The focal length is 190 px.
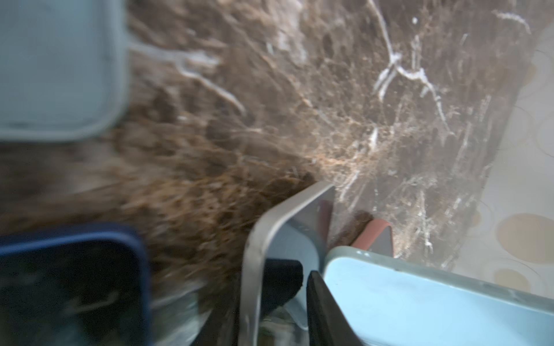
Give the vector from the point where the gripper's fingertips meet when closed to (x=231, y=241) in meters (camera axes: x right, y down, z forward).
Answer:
(-0.019, -0.022, -0.005)

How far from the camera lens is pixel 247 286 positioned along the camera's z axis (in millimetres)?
64

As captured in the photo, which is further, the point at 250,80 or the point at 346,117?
the point at 346,117

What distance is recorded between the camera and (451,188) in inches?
11.34

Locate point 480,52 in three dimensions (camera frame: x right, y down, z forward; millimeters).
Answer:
(229, -125, 215)

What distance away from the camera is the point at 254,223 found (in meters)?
0.09

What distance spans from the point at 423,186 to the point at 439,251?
22.4 centimetres

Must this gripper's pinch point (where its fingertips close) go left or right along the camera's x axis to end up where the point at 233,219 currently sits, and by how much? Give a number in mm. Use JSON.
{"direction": "left", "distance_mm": 18}

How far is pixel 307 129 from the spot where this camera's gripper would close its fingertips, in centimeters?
7.4

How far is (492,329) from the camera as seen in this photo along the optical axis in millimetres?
106

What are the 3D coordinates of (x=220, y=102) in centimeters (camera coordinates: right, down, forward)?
(-2.0, -2.4, 7.1)

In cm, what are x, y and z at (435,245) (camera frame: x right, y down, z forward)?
(26.7, 11.2, 32.1)

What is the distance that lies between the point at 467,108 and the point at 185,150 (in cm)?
32.6

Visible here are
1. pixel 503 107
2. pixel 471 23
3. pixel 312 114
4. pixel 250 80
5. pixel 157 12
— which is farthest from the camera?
pixel 503 107

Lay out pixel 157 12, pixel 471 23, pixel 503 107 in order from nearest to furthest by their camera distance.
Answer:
pixel 157 12 < pixel 471 23 < pixel 503 107

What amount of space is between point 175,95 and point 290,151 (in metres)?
0.05

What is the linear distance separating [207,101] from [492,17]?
0.32m

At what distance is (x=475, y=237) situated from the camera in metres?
0.52

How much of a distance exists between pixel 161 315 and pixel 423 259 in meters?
0.36

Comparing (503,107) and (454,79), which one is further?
(503,107)

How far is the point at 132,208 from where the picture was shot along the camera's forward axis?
2.52 inches

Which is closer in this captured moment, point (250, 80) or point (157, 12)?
point (157, 12)

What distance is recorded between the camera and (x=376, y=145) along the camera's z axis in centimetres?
14.0

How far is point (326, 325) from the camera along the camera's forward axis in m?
0.06

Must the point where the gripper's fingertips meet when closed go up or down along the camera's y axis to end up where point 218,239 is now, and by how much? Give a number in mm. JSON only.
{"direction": "up", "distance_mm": 24}

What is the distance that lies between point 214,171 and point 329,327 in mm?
64

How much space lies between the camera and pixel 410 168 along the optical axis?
18.5 centimetres
